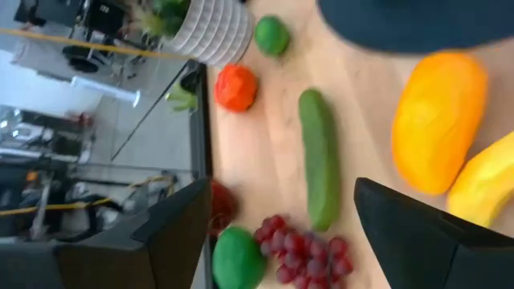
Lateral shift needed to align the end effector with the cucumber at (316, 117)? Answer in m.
0.054 m right or so.

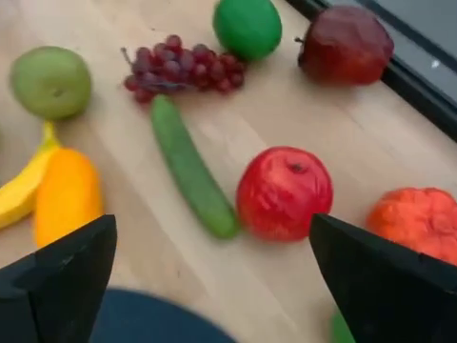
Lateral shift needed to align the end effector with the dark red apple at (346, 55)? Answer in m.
0.145 m right or so.

